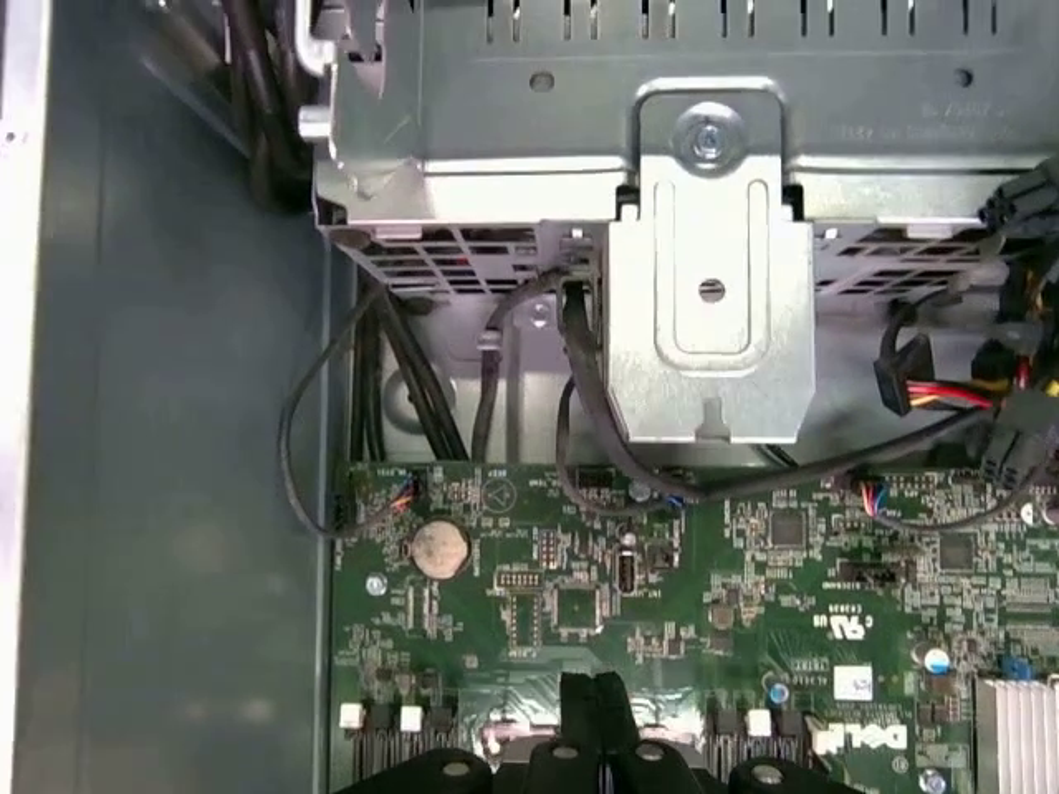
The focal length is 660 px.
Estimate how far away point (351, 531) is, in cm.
22.2
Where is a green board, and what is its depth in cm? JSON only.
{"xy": [546, 621], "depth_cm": 23.2}
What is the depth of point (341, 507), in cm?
23.1
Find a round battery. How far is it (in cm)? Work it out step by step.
Position in the image: (439, 548)
Opposite edges: (420, 530), (460, 569)
Span in pixels = sqrt((460 - 420)^2 + (569 - 530)^2) = 56 px
Physical span: about 2.0 cm
Depth = focal length * physical span / span in pixels = 660 * 2.0 / 56 = 23.6 cm
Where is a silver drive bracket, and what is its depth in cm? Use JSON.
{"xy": [712, 282], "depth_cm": 15.5}
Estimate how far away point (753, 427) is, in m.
0.152
